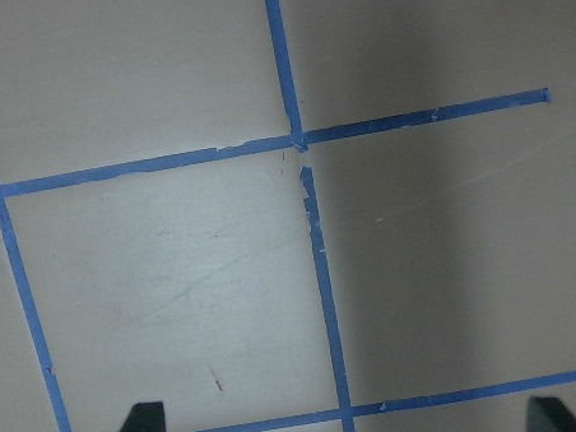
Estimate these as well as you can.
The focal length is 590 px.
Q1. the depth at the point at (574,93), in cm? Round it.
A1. Around 43 cm.

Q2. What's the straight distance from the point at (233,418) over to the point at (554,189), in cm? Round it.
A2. Around 32 cm.

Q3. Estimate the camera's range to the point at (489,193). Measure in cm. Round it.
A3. Around 46 cm.

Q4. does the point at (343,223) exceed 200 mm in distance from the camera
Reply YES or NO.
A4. YES.

